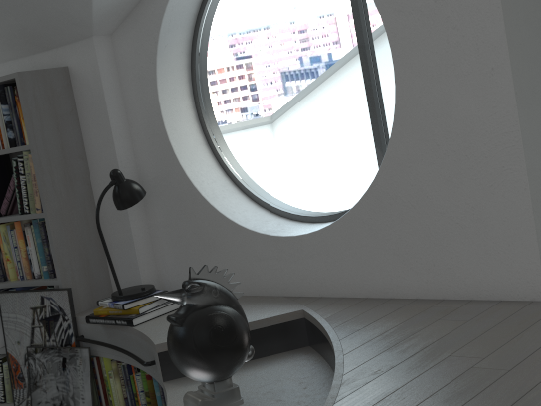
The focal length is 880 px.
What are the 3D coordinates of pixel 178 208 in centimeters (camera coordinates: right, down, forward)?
(-50, 3, 475)

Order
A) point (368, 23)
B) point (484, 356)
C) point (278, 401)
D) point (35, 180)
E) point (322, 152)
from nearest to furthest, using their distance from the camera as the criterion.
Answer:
1. point (484, 356)
2. point (278, 401)
3. point (35, 180)
4. point (322, 152)
5. point (368, 23)

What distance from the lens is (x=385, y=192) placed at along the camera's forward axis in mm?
3872

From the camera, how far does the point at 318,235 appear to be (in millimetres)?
4159

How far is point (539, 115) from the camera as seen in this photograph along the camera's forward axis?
3.55m

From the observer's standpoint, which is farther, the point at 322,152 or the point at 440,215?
the point at 322,152

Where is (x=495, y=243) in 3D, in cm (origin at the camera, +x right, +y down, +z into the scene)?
(90, 16, 358)

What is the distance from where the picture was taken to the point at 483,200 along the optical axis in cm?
358

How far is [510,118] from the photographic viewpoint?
135 inches

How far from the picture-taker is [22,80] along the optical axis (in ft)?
15.3

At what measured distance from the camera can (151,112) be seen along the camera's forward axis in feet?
15.5

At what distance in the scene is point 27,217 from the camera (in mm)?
4844

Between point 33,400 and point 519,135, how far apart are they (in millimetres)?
3036

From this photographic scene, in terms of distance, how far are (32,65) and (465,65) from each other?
2.68m

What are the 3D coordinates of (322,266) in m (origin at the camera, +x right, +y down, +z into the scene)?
(0.24, 0.30, 4.19)

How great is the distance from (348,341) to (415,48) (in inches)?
48.0

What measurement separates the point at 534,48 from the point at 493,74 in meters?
0.25

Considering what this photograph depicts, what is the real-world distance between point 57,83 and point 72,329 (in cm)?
137

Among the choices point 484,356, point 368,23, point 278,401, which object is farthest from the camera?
point 368,23

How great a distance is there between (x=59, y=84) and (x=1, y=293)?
1250 mm

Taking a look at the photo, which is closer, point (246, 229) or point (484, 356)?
point (484, 356)

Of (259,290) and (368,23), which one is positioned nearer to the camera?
(259,290)

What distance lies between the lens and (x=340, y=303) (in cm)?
404
